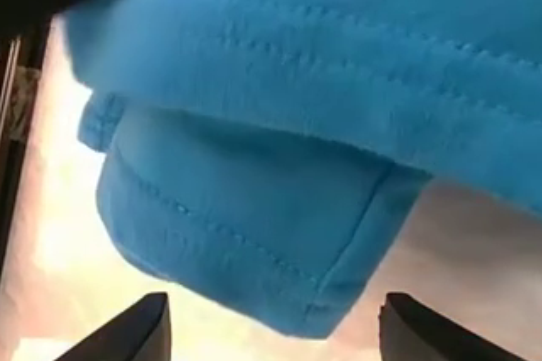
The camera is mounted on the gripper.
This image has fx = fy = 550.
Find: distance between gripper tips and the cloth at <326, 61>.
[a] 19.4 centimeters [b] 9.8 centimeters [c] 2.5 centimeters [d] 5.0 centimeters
d

